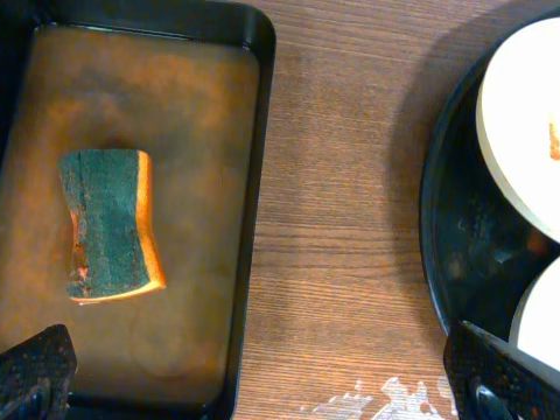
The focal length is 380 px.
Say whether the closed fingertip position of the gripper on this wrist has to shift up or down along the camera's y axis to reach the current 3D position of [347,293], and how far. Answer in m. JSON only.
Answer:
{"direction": "down", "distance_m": 0.024}

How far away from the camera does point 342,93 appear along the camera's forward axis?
0.951 ft

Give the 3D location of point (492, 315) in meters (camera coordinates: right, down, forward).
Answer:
(0.149, 0.074, 0.271)

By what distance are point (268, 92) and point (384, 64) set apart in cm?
10.8

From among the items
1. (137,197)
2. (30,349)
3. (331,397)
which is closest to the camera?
(30,349)

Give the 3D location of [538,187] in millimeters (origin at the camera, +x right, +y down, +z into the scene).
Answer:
(175, -16, 264)

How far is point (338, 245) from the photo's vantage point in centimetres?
27.1

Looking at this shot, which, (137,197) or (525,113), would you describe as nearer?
(137,197)

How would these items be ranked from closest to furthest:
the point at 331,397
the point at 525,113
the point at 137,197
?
the point at 137,197, the point at 331,397, the point at 525,113

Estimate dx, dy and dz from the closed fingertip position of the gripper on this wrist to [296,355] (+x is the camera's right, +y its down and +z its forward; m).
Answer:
(0.017, 0.064, 0.162)

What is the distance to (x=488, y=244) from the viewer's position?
0.279 metres

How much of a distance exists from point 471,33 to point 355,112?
0.121m

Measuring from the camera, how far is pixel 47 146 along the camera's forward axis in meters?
0.256

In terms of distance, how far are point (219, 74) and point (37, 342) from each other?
23.8 centimetres

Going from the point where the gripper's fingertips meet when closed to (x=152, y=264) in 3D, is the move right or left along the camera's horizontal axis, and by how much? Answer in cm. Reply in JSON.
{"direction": "left", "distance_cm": 7.3}

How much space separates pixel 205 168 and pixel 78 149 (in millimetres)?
90

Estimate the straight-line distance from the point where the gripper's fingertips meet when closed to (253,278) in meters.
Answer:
0.167

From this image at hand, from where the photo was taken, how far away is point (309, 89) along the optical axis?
28.8 cm

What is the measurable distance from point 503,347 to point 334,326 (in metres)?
0.189

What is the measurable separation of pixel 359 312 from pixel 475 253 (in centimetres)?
9.4

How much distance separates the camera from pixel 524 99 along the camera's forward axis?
0.923ft

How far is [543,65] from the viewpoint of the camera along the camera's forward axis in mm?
287

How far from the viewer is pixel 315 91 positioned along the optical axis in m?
0.288

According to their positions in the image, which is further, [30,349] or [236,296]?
[236,296]

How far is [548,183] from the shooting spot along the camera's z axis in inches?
10.53

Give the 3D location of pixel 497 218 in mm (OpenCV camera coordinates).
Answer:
(158, 6, 283)
